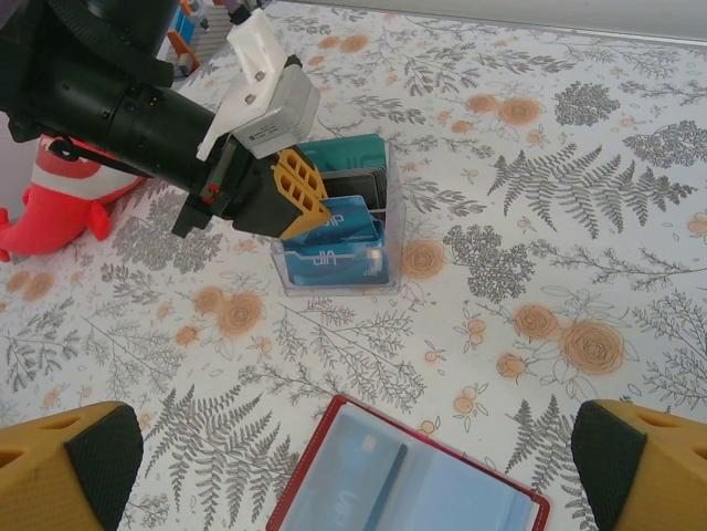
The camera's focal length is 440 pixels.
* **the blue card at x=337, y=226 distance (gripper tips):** 10 inches
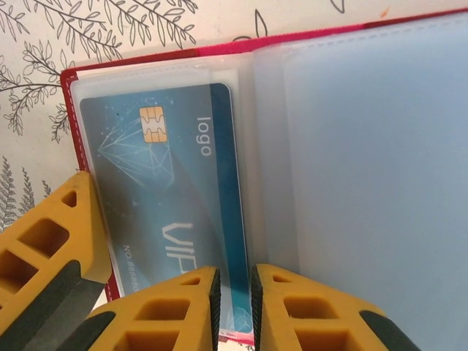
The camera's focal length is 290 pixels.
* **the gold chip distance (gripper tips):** 2 inches
